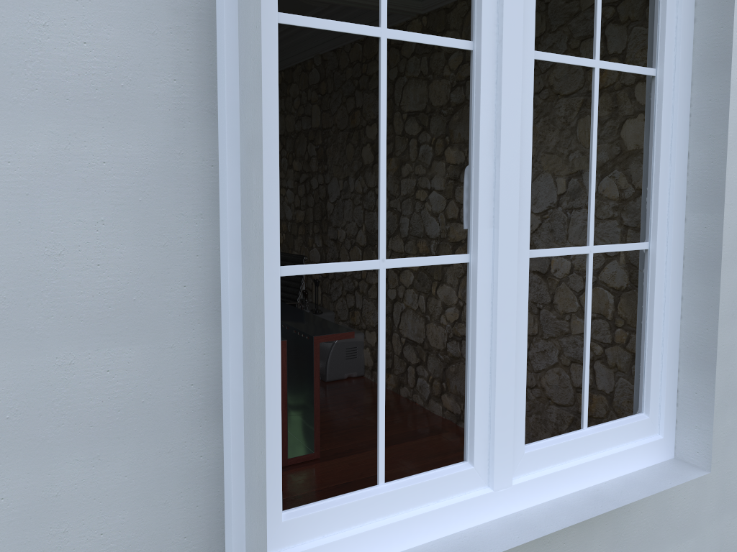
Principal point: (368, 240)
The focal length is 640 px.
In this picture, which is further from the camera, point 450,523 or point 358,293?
point 358,293

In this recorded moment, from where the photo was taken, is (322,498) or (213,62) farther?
(322,498)

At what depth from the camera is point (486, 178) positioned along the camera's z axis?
1655 millimetres

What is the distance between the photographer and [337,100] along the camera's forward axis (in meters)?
5.53

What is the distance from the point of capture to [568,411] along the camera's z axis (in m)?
3.42

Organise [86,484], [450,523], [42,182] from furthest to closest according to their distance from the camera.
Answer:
[450,523], [86,484], [42,182]

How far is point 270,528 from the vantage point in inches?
55.8

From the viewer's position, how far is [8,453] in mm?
1250

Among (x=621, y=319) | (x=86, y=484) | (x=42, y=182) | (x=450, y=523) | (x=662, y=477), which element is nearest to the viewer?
(x=42, y=182)

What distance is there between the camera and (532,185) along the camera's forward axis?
357 cm

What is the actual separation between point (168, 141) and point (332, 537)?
980 mm

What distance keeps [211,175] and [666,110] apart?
4.72 feet

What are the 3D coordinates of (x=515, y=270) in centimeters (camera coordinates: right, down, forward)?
(40, 8, 171)

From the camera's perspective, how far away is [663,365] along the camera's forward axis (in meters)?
2.09

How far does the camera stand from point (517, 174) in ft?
5.55

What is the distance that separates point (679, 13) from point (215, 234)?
1590mm

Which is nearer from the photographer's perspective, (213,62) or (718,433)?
(213,62)

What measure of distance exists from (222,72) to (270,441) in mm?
796

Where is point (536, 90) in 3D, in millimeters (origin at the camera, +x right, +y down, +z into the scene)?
(931, -834, 3531)

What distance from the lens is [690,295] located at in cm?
207

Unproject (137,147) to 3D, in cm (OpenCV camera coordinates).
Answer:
(-48, -19, 133)

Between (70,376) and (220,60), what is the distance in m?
0.71

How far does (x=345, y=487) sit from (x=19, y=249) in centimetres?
256
